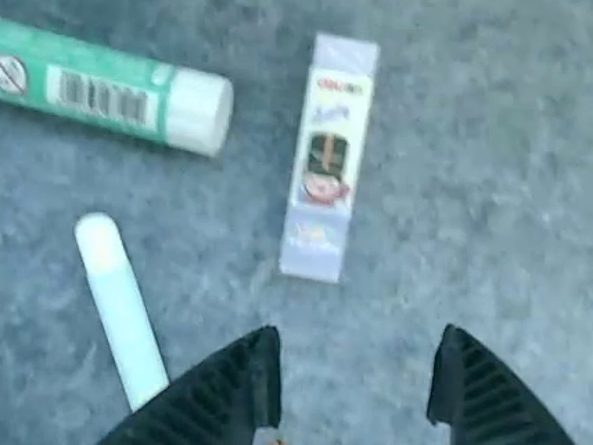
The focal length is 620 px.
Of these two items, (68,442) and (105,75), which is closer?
(105,75)

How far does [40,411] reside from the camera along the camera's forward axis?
0.641 ft

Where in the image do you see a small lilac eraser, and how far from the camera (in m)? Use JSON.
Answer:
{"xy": [329, 158], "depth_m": 0.161}

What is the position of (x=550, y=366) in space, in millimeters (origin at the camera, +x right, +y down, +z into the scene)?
(74, 42, 177)

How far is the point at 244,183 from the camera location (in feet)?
0.587

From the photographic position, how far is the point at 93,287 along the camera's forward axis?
0.179 metres

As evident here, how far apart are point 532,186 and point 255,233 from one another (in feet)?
0.260

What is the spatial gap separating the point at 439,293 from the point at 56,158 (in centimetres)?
11.7

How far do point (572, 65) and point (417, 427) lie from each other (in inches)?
4.40

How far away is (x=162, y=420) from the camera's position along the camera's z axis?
0.326ft

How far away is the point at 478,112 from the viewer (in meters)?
0.170

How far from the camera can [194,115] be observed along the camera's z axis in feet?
0.534

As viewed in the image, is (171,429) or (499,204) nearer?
(171,429)

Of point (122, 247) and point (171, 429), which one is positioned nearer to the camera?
point (171, 429)

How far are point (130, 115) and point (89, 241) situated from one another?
38mm

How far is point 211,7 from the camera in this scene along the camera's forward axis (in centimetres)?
17.3

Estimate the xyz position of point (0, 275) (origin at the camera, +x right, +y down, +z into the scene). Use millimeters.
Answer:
(-87, 16, 190)

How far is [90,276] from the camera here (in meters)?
0.178
